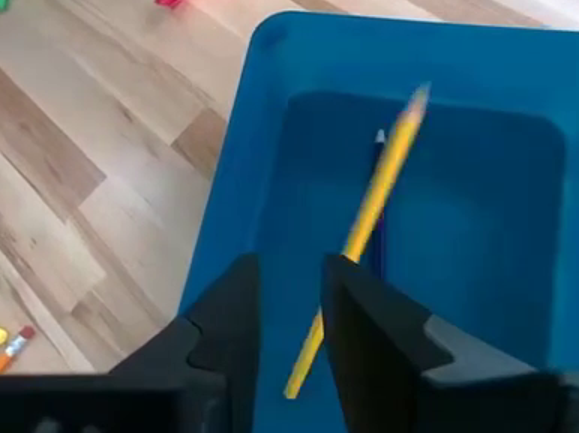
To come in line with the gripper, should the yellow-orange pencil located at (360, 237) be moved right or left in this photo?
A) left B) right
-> A)
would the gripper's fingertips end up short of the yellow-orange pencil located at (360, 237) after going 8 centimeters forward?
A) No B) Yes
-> B)
